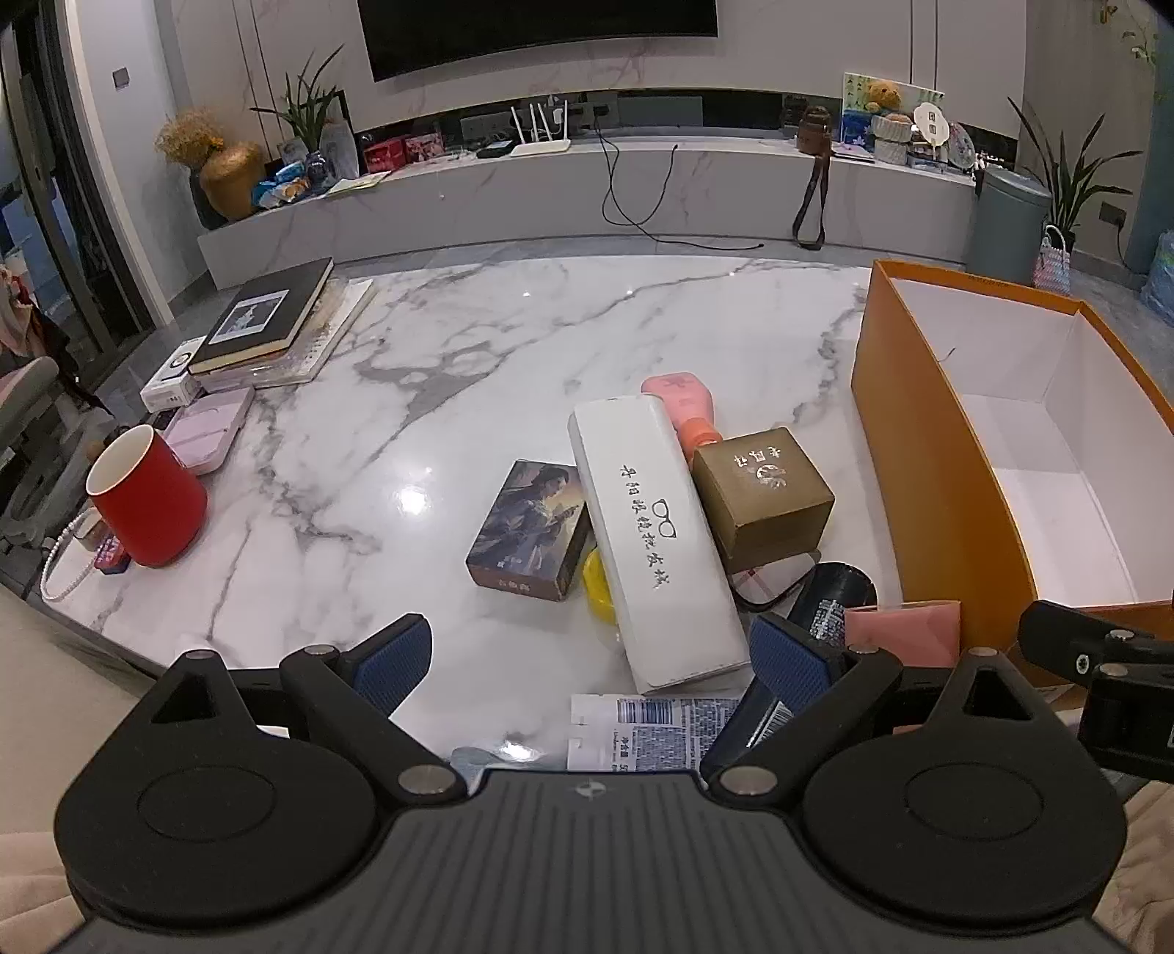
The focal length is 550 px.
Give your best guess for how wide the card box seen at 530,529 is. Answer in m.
0.061
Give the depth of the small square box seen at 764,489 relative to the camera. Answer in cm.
27.9
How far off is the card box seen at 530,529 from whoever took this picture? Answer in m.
0.320
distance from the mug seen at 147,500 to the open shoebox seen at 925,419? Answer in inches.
20.7
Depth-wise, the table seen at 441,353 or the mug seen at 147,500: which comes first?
mug
